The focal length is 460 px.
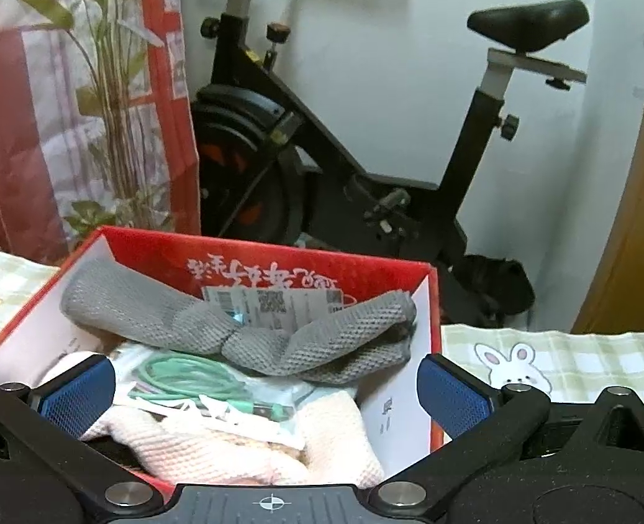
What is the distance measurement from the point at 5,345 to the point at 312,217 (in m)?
0.956

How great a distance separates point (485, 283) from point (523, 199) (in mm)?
252

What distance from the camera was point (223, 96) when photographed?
1025mm

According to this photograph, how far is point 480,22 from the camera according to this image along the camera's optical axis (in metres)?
0.756

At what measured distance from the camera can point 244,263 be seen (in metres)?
0.396

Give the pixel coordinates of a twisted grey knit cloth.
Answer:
(239, 327)

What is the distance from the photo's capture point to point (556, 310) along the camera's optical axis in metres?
0.969

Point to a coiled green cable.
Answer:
[189,374]

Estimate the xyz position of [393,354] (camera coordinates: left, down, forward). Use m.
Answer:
(-0.052, 0.066, 0.327)

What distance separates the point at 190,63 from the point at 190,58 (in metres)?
0.013

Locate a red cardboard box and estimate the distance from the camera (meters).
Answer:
[276,253], 0.386 meters

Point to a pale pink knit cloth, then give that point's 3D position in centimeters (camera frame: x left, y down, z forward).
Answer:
(220,449), at (5.4, 10.5, 24.0)

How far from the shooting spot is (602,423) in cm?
7.3

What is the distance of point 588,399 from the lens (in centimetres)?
40.6

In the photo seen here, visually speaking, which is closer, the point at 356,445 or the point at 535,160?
the point at 356,445

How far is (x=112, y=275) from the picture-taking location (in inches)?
13.74

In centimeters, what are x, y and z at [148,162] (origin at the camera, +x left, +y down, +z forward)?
(35.5, -20.6, 89.7)

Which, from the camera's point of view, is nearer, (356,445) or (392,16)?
(356,445)

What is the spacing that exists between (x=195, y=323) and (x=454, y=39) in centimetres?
101.3

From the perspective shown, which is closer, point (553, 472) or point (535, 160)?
point (553, 472)

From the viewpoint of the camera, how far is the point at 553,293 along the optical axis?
104.0 centimetres
